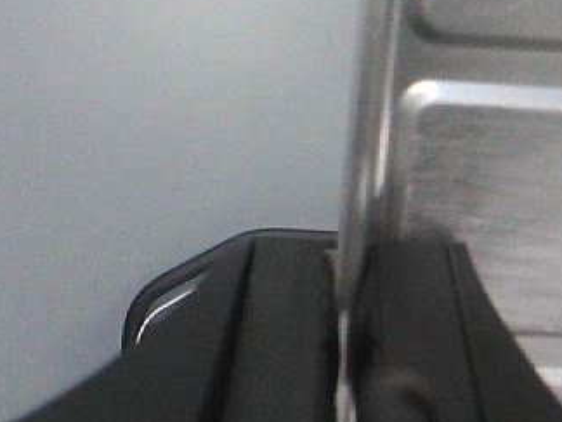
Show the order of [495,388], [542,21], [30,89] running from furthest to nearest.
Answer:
[30,89] > [542,21] > [495,388]

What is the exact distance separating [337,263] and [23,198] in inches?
34.82

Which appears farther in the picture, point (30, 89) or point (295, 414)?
point (30, 89)

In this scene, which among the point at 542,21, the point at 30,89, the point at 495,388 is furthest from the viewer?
the point at 30,89

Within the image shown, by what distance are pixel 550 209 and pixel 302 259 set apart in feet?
0.14

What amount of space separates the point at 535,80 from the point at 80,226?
0.91m

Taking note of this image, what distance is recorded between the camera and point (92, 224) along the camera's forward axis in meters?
0.99

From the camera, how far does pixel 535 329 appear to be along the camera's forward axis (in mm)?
142

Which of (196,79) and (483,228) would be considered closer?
(483,228)

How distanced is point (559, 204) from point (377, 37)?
3.9cm

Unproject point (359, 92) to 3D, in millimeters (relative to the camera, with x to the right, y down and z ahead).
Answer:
(11, -17, 124)

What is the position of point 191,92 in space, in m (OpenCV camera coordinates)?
(-0.099, -0.130, 0.952)

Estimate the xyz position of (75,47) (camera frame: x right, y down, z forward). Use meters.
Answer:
(-0.221, -0.176, 0.935)

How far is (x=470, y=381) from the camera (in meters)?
0.09

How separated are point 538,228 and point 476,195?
0.040 feet

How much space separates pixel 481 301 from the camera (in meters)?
0.10

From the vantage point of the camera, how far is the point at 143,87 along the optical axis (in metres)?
0.94

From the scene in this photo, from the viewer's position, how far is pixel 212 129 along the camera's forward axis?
0.96m

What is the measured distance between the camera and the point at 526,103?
0.12 meters

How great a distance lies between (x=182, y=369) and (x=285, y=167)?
3.015 feet

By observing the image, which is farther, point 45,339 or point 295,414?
point 45,339

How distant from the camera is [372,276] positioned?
0.354 feet

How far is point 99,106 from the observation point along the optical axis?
0.95 meters
